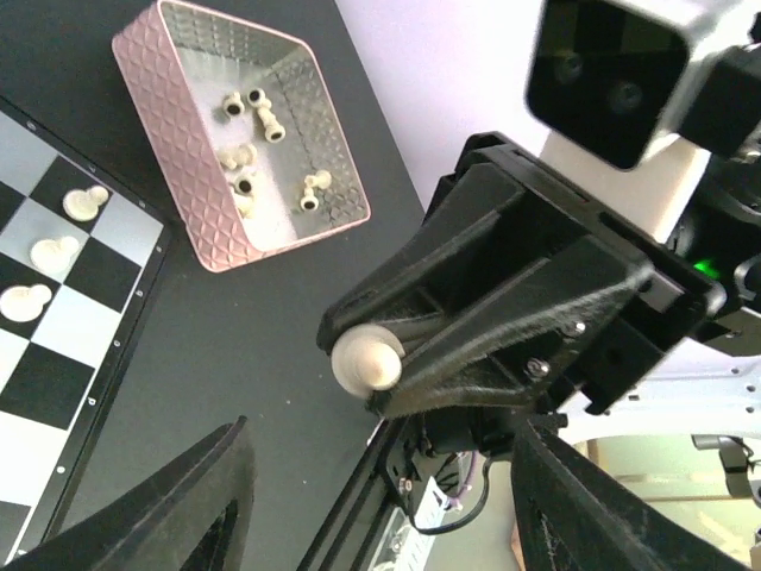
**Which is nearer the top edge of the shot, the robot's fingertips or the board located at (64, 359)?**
the board located at (64, 359)

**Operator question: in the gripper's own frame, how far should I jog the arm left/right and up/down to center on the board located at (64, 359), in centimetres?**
15.2 centimetres to the left, then 5.3 centimetres down

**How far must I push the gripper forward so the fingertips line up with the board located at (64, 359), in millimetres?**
107 millimetres

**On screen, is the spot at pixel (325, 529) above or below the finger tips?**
below

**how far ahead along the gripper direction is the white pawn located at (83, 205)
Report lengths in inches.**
6.3 inches

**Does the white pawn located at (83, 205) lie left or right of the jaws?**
left

